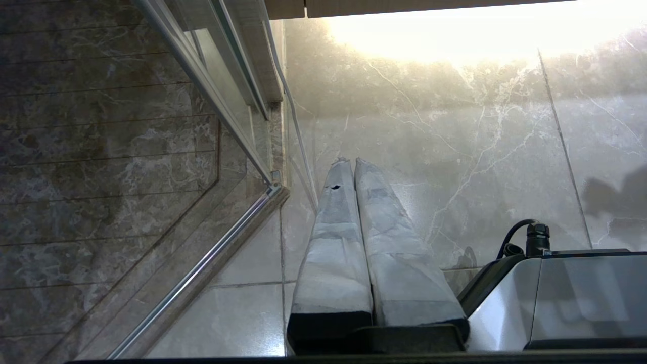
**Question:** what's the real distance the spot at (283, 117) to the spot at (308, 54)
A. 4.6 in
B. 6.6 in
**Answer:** B

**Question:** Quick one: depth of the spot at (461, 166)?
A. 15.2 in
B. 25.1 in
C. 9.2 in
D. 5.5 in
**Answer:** B

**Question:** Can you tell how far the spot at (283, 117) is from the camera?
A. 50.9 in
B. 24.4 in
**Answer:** B

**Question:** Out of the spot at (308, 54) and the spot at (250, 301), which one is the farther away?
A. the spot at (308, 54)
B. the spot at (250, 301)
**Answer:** A

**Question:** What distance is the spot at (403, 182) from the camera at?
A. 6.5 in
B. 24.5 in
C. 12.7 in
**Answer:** B

